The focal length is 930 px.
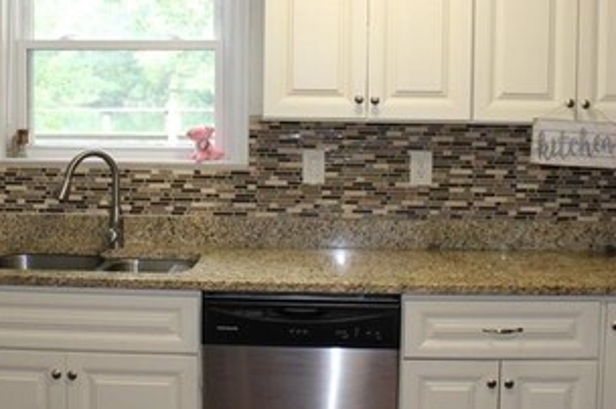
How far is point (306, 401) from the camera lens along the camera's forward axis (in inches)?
105

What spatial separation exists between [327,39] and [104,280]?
3.19 feet

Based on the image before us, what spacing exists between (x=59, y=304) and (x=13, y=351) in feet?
0.65

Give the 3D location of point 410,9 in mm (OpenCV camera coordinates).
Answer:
(313, -597, 2790)

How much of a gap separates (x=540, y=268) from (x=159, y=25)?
1517 mm

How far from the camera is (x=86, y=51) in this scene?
3.23m

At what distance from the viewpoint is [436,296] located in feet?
8.65

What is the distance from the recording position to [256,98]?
3152mm

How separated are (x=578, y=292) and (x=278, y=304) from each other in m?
0.84

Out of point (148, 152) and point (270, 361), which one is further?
point (148, 152)

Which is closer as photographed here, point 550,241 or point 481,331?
point 481,331

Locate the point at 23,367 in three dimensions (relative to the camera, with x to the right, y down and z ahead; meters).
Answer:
(-0.82, 0.47, 2.72)

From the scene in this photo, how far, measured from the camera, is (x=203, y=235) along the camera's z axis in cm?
316

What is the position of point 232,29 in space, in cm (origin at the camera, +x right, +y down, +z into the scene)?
(-26, -60, 315)

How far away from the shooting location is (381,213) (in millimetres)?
3156

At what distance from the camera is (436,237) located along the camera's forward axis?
315 centimetres

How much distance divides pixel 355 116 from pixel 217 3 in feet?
2.32

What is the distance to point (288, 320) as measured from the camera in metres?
2.62

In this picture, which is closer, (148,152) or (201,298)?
(201,298)

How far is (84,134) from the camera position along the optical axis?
129 inches

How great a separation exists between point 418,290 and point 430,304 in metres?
0.06
